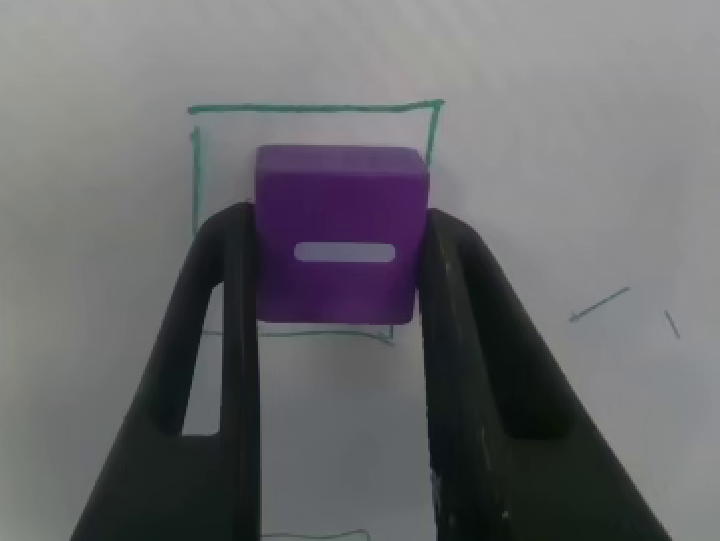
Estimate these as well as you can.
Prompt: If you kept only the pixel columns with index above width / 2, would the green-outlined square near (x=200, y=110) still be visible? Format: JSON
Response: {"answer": "no"}

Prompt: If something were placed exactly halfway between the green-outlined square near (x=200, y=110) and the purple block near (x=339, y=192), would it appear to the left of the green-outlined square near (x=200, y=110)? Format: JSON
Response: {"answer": "no"}

